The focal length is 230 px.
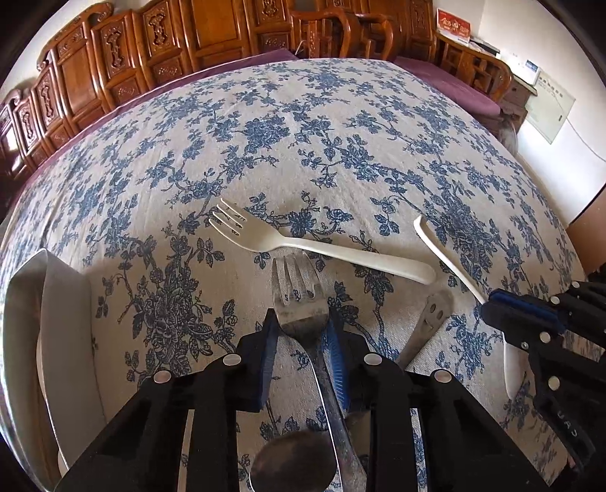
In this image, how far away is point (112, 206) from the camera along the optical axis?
0.178 m

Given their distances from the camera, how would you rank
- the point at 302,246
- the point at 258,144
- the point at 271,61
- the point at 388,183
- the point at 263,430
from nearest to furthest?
1. the point at 263,430
2. the point at 302,246
3. the point at 388,183
4. the point at 258,144
5. the point at 271,61

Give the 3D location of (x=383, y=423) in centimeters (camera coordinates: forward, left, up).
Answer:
(5.0, -2.2, -4.6)

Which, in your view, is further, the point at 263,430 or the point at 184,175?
the point at 184,175

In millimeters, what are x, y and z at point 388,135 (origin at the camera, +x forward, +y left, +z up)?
(212, -92, 130)

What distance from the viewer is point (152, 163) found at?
0.666 feet

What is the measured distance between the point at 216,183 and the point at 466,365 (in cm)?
23.4

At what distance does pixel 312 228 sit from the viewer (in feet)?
0.519

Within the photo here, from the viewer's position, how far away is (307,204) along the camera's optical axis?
16.7cm

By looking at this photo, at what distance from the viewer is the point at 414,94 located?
28.1cm

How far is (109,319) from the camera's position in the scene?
127mm

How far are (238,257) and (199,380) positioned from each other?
0.093 meters

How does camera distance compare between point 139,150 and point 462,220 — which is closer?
point 462,220

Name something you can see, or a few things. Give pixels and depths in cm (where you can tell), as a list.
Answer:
- metal spoon (291, 463)
- metal utensil tray (49, 340)
- white plastic fork (303, 242): 14.6 cm
- metal fork (299, 302): 12.4 cm

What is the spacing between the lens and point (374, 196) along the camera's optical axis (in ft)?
0.562

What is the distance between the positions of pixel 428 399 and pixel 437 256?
0.113 m

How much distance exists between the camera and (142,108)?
0.970ft

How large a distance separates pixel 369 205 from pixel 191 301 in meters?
0.142
